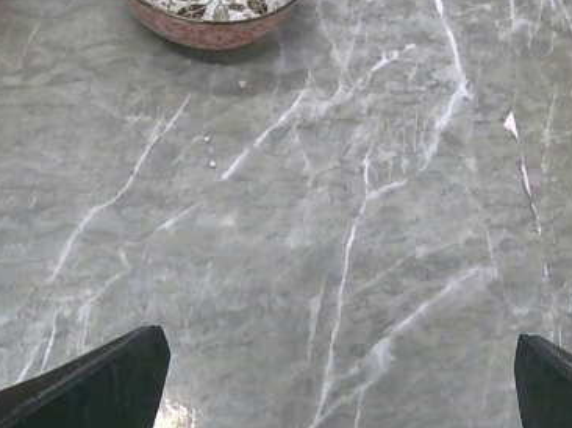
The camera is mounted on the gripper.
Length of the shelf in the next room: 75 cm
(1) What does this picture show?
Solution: It shows a grey, marble-patterned surface with white veins, part of a patterned reddish bowl at the top edge, and dark gripper fingers in the bottom corners.
(2) Pixel (377, 258) is how far from the camera in centimeters? Leave out the unit.
Solution: 34.5
(3) 60 cm — is pixel (296, 86) closer than that to the camera?
Solution: Yes
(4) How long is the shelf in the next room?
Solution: The shelf in the next room is 75 cm long.
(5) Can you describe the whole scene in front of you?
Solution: You are looking at a grey surface with a marble look and branching white veins, most of it empty. A round reddish dish with a decorative pattern inside is partly cut off at the top edge, left of centre. Your dark gripper fingers reach in from the two bottom corners.
